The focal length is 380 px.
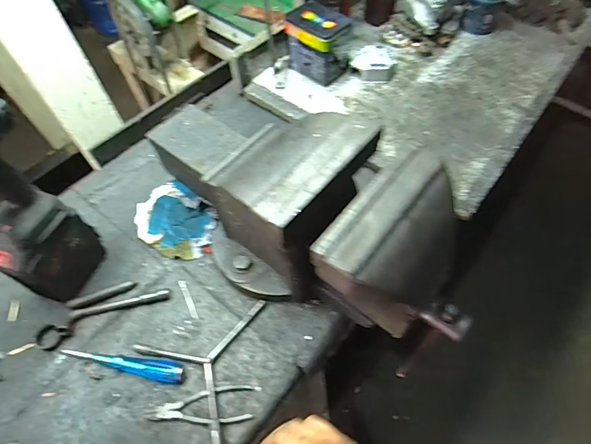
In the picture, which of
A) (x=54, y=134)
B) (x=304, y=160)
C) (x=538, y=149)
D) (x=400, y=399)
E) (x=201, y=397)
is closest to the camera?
(x=304, y=160)

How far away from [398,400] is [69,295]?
1.09 meters

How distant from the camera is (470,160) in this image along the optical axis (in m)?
0.75

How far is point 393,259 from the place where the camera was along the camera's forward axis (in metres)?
0.39

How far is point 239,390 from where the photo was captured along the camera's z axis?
1.896 ft

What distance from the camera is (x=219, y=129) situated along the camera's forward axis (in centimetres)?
66.7

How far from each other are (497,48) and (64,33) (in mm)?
975

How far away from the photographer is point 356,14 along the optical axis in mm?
1064

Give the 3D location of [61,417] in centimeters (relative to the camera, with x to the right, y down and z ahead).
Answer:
(-33.3, 28.1, 58.4)

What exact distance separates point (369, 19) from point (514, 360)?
1157mm

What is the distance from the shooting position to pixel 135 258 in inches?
28.09

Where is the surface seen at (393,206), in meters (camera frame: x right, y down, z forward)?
(0.107, -0.017, 0.404)

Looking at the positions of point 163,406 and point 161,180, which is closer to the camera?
point 163,406

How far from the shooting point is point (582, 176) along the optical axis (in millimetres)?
1811

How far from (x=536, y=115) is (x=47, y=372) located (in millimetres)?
1051

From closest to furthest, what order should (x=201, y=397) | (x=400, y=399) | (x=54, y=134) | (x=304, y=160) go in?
(x=304, y=160) < (x=201, y=397) < (x=54, y=134) < (x=400, y=399)

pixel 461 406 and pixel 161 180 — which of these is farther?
pixel 461 406

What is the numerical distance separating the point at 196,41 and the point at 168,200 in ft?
3.19

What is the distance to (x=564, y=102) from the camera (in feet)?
6.55

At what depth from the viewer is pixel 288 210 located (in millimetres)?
410

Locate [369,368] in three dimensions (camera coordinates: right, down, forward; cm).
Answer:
(26.7, 52.6, 135.2)

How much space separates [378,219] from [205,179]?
0.890ft

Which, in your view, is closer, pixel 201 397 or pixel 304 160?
pixel 304 160
